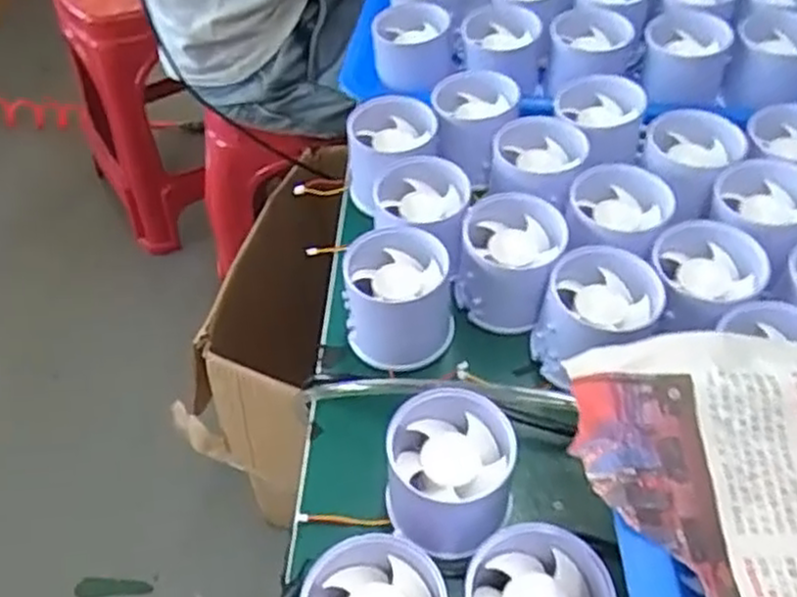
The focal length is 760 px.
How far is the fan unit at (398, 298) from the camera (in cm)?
39.0
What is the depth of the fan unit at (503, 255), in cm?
39.5
